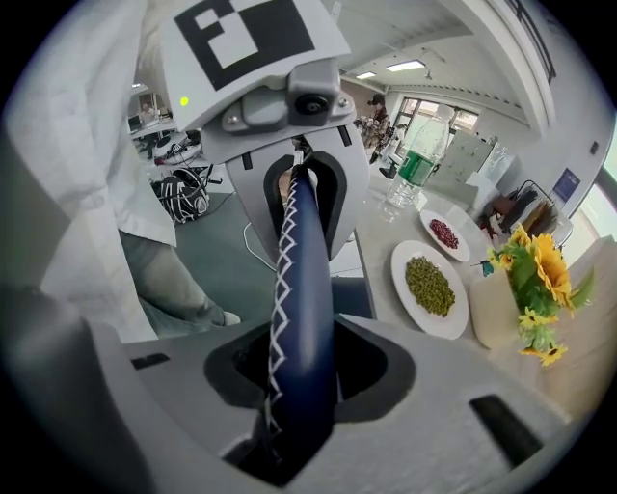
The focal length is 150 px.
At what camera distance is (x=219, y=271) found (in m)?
0.87

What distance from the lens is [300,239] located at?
9.2 centimetres

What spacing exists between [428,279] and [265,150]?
23.0 cm

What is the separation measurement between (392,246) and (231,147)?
23.2cm

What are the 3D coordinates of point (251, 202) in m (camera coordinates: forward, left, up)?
(0.097, 0.042, 0.028)

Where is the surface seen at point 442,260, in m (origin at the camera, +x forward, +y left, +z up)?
(0.194, -0.223, -0.032)

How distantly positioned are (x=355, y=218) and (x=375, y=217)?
0.533ft

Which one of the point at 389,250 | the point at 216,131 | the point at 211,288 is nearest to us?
the point at 216,131

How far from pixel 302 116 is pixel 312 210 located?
6.3 cm

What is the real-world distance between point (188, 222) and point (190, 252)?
33.4 centimetres

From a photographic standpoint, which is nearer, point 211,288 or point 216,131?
point 216,131

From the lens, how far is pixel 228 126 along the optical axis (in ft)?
0.21

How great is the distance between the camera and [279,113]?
6.3cm

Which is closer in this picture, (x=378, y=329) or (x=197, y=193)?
(x=378, y=329)

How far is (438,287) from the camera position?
0.504 ft

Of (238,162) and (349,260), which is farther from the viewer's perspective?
(349,260)

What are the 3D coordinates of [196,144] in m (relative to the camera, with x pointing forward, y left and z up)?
(1.060, 1.132, 0.971)

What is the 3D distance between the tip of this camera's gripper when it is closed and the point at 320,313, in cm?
4.6

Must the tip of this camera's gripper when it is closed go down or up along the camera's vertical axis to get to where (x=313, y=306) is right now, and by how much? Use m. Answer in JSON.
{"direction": "up", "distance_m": 0.022}

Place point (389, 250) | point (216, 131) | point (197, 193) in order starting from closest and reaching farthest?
point (216, 131) < point (389, 250) < point (197, 193)

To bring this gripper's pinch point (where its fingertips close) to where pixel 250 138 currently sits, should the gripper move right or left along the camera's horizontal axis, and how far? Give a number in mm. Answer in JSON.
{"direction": "left", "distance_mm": 30}

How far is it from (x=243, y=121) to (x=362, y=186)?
0.294 feet

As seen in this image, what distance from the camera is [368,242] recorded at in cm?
20.4

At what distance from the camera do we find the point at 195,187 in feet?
3.25

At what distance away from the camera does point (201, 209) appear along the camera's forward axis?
1.07 metres

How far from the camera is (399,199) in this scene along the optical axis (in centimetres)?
28.0

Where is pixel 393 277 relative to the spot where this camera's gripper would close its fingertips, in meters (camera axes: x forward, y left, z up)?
(0.050, -0.106, 0.011)
